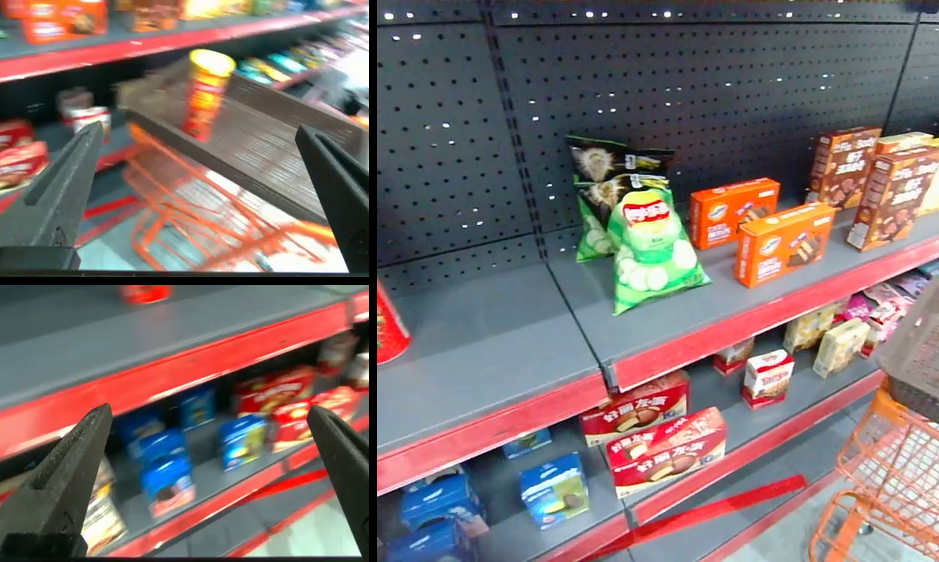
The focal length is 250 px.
Could you tell me how far apart the surface at (132, 439) and the blue boxes at (167, 470) really are? -> It comes to 161 millimetres.
The surface at (340, 438) and the blue boxes at (167, 470): which one is nearer to the camera? -> Should be the surface at (340, 438).
For this image, is the camera closer to the surface at (109, 307) or not, when compared with the surface at (297, 359)? Reply YES or NO. -> YES
Guess how far the surface at (62, 319) is from the lens. -> I'd estimate 352 millimetres.
Farther one, the surface at (132, 439) or the surface at (211, 339)? -> I'd go with the surface at (132, 439).
camera to the surface at (297, 543) distance pls -> It's about 972 millimetres away.
Distance between the surface at (297, 543) and the surface at (211, 339) please -> Around 970 millimetres, point to point.
